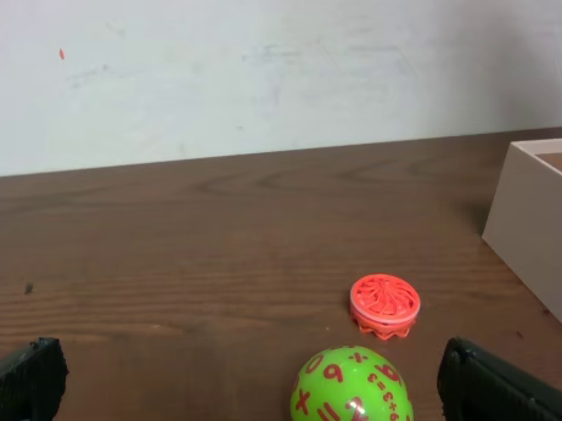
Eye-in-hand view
Is the width of the orange toy above 3 cm?
Answer: yes
The green ball located at [348, 397] and the orange toy located at [383, 297]: distance?
Answer: 12.7 cm
